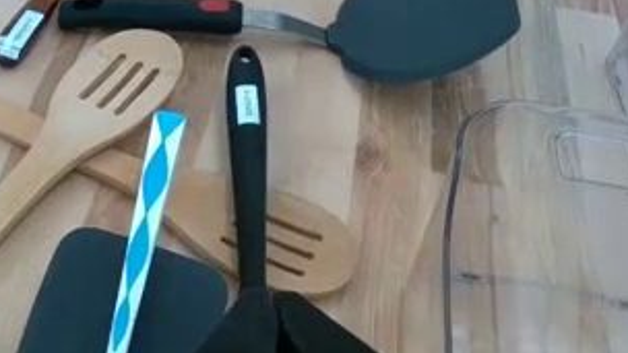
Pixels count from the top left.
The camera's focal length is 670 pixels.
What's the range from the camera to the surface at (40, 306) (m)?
Approx. 0.265 m.
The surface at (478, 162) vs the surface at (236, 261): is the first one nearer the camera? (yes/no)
No.
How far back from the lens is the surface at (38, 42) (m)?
Approx. 0.408 m.
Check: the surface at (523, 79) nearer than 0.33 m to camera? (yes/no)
No.
